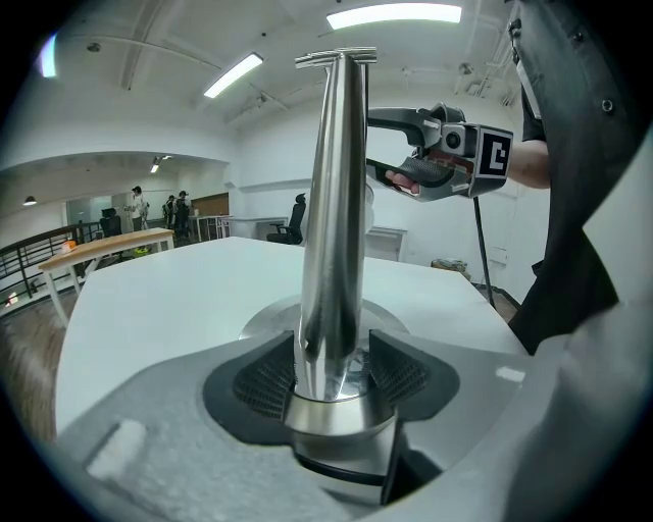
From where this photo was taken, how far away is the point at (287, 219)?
3.00 metres
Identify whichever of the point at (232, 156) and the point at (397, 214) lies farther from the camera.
the point at (232, 156)
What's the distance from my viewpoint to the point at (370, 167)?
0.17 metres
